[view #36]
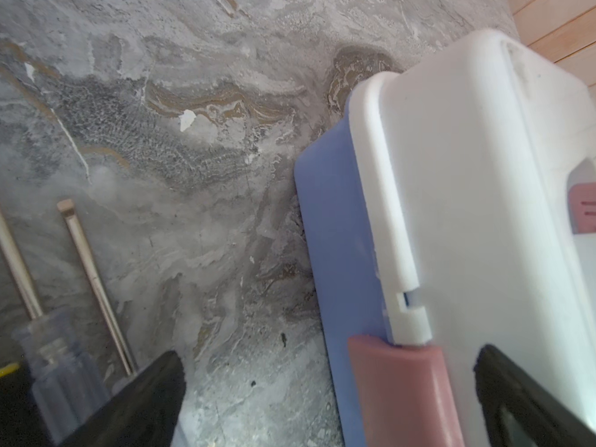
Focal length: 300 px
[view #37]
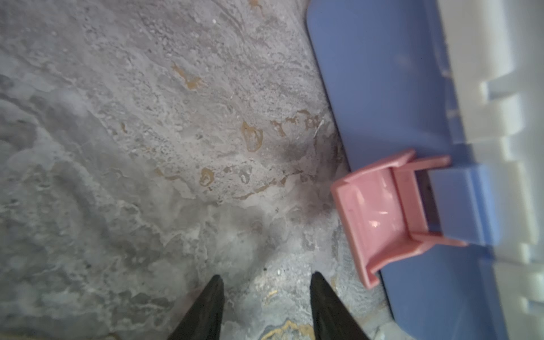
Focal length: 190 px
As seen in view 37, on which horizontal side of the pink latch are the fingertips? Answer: left
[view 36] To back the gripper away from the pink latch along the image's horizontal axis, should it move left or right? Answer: left
